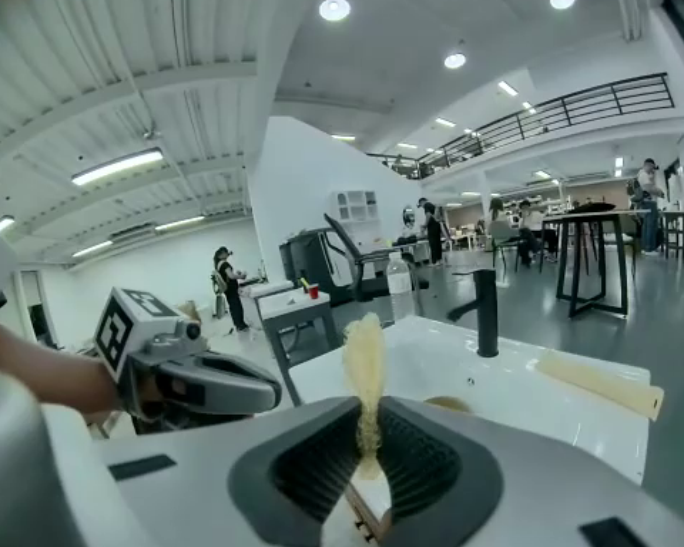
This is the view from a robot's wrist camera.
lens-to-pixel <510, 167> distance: 438 cm
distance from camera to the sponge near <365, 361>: 11 cm
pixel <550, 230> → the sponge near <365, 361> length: 416 cm
